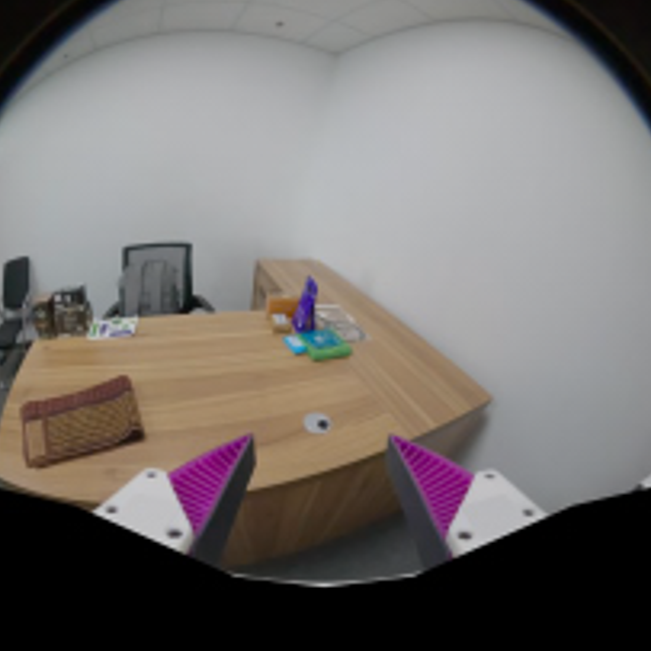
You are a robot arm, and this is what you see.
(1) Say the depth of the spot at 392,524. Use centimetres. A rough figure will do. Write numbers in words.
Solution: one hundred sixteen centimetres
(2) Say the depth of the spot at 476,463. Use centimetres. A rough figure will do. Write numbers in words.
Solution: one hundred four centimetres
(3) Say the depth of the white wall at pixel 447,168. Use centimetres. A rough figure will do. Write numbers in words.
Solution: one hundred four centimetres
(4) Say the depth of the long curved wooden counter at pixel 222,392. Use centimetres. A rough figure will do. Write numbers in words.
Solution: sixty-six centimetres
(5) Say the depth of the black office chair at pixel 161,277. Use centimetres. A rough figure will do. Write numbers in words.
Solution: one hundred twenty-two centimetres
